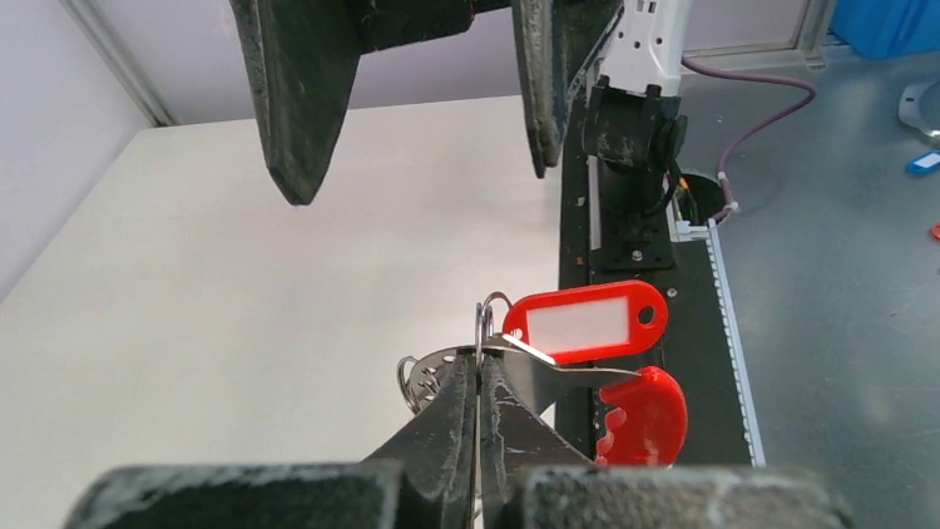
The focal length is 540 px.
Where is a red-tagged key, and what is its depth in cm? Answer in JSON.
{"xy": [594, 322], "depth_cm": 15.2}
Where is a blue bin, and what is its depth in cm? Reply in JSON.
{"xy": [890, 28], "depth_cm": 64.6}
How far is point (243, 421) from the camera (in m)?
0.513
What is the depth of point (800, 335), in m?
0.470
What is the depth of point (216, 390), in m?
0.542
